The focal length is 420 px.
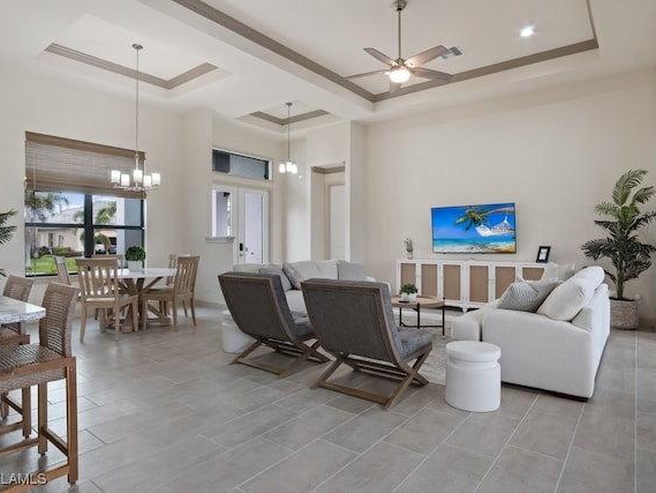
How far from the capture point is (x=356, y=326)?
289 cm

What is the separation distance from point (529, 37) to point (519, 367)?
420cm

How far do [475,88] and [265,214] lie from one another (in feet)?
15.8

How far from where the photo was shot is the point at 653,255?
5.33m

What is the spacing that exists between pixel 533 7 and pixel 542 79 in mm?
1515

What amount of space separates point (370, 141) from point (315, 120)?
1173 mm

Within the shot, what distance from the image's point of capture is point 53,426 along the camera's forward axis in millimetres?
2663

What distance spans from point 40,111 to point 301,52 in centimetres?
375

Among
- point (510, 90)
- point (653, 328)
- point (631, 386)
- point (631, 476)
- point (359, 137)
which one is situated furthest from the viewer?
point (359, 137)

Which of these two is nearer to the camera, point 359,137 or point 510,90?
point 510,90

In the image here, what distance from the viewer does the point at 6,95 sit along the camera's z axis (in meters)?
5.64

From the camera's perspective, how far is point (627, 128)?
18.3 ft

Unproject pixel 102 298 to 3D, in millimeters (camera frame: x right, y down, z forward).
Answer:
(-2674, 614, 5026)

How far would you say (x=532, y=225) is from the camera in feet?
20.7

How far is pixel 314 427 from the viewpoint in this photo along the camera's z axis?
2.60 meters

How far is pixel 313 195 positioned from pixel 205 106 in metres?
2.70

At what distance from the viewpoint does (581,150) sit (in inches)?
232

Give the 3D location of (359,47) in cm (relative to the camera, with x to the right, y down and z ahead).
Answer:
(41, -259, 547)

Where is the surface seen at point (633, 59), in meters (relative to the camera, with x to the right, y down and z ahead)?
(3.78, -2.31, 5.13)

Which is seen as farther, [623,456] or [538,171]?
[538,171]

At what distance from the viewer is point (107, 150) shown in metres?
6.62

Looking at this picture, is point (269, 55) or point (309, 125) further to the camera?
point (309, 125)

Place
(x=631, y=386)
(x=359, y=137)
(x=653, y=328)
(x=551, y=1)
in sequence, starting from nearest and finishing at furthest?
1. (x=631, y=386)
2. (x=551, y=1)
3. (x=653, y=328)
4. (x=359, y=137)
